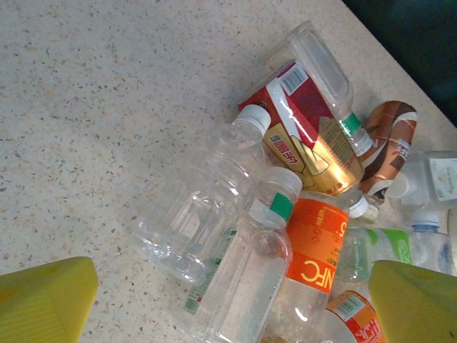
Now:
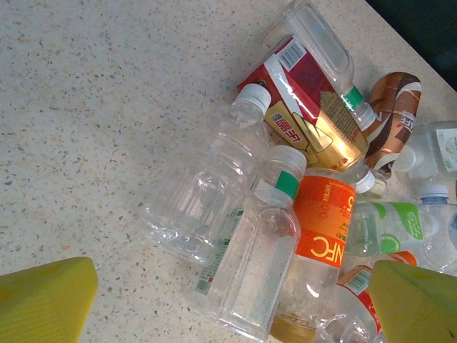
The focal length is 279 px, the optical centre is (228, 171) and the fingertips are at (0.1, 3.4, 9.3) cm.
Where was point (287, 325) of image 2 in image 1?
out of view
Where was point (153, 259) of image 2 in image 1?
[143, 273]
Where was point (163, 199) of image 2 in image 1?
[158, 214]
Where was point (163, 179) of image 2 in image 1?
[159, 194]
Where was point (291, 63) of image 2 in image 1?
[292, 88]
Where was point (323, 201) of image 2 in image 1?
[316, 225]
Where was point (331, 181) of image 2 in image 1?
[325, 205]
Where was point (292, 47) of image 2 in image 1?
[294, 72]
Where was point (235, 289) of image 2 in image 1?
[224, 310]
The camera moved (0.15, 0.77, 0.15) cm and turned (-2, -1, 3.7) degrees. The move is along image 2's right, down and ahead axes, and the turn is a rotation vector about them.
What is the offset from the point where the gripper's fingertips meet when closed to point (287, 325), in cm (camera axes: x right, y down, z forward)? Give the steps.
In image 1: out of view, so can't triangulate
Estimated depth ≈ 23.7 cm
Right of the camera ≈ 5.1 cm
Down from the camera ≈ 13.3 cm
From the fingertips = (right, down, depth) − fingertips = (5.1, 13.3, 23.7) − (0.1, 3.4, 9.3) = (5.0, 9.9, 14.4) cm
Would closing now pinch that exact spot? no
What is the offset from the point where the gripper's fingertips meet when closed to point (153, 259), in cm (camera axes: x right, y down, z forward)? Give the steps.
In image 1: (143, 273)
Lens distortion: small
Corrected for the turn = (143, 273) rotated by (2, 1, -3.7) degrees = (156, 267)
Disparity in y = 267 − 259 = 8 px, too small to triangulate
Estimated depth ≈ 22.8 cm
Right of the camera = (x − centre x) × depth ÷ focal length = (153 − 228) × 22.8 ÷ 279 = -6.1 cm
Down from the camera = (y − centre y) × depth ÷ focal length = (259 − 171) × 22.8 ÷ 279 = 7.2 cm
From the fingertips = (right, down, depth) − fingertips = (-6.1, 7.2, 22.8) − (0.1, 3.4, 9.3) = (-6.2, 3.8, 13.5) cm
Would closing now pinch that exact spot? no
